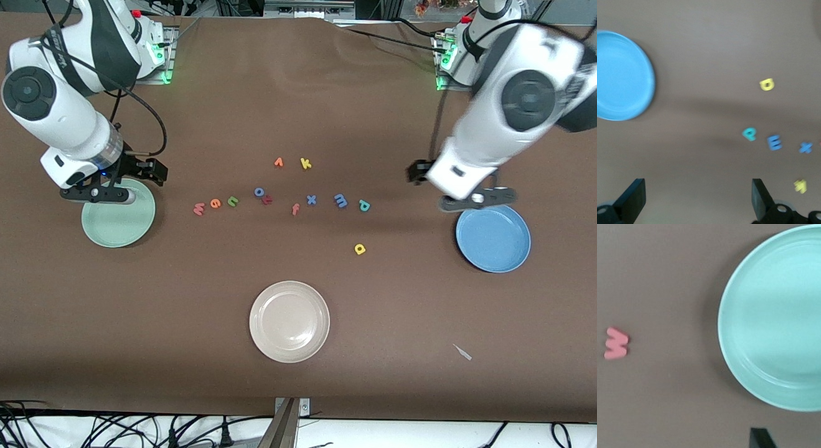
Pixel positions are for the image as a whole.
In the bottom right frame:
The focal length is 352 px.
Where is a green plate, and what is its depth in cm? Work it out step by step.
Pixel: (815, 316)
Edge pixels: (815, 224), (815, 411)
Apparent size = 411 − 224 = 187 px
True size ≈ 20.0 cm
Distance from the camera = focal length × true size ÷ apparent size = 352 × 20.0 ÷ 187 = 37.6 cm
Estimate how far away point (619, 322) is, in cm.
39.0
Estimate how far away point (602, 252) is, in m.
0.37
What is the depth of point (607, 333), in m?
0.39
